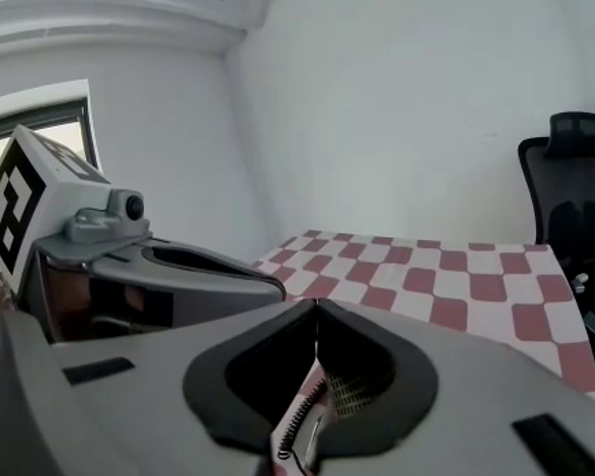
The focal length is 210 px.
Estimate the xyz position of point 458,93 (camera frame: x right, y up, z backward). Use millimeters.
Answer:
(717, 612, -614)

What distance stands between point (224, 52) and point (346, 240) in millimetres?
1751

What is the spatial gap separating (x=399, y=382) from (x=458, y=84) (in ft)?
3.66

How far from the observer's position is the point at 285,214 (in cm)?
162.8

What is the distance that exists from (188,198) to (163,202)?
0.561 feet

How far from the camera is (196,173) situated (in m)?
1.33

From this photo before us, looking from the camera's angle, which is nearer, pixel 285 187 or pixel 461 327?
pixel 461 327

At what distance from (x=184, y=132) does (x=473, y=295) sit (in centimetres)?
163.8

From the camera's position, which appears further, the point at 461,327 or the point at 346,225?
the point at 346,225

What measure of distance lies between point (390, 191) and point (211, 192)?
47.55 inches

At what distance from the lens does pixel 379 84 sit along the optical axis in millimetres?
793

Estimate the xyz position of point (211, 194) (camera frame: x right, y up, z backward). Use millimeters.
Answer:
(-630, 303, -1444)

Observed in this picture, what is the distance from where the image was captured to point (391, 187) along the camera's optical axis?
102.7 cm

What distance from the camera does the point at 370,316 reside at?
0.09 m

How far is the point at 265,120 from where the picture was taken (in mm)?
1314

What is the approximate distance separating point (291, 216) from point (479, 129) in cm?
132.3

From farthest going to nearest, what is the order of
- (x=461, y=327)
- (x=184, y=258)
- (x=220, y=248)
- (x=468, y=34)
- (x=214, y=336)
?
(x=220, y=248) > (x=468, y=34) > (x=461, y=327) > (x=184, y=258) > (x=214, y=336)

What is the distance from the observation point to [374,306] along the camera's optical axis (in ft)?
1.29

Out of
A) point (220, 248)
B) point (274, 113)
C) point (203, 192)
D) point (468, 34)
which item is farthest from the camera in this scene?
point (220, 248)

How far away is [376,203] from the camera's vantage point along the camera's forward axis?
3.705 ft

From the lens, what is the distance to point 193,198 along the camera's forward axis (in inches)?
52.89

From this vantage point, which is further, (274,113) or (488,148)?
(274,113)

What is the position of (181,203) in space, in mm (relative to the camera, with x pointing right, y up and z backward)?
(-769, 203, -1280)
